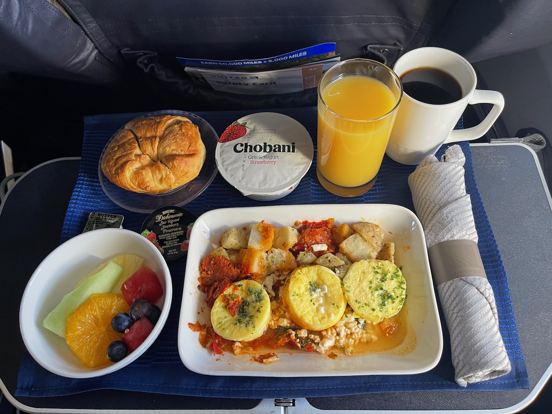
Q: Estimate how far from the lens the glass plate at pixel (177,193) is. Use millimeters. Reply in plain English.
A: The depth of the glass plate at pixel (177,193) is 473mm.
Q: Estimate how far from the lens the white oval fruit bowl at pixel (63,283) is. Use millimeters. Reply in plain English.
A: The depth of the white oval fruit bowl at pixel (63,283) is 415mm.
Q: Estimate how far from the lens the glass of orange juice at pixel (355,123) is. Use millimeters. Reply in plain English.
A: The depth of the glass of orange juice at pixel (355,123) is 375mm.
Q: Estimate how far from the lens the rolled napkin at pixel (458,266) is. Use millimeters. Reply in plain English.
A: The depth of the rolled napkin at pixel (458,266) is 400mm.
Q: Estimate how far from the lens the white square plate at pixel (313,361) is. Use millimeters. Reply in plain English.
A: The depth of the white square plate at pixel (313,361) is 385mm.
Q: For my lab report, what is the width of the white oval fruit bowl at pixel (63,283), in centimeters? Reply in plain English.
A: The white oval fruit bowl at pixel (63,283) has a width of 11.6cm.
